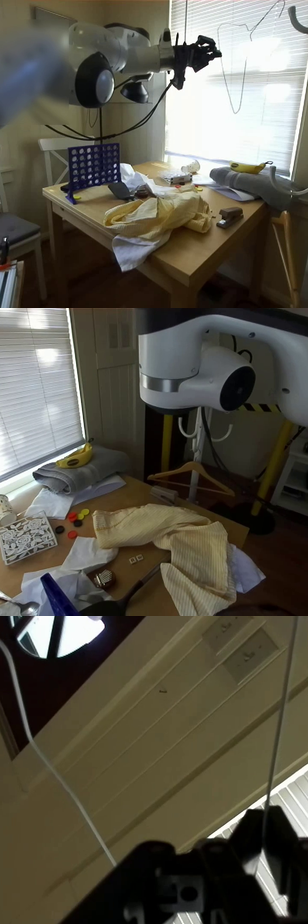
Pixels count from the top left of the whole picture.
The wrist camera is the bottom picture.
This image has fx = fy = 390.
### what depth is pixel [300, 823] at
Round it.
It's about 73 centimetres away.

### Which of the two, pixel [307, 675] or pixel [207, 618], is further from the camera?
The more distant is pixel [207, 618].

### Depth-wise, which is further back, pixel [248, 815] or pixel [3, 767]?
The farther one is pixel [3, 767].

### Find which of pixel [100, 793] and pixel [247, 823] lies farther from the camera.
Pixel [100, 793], by depth.

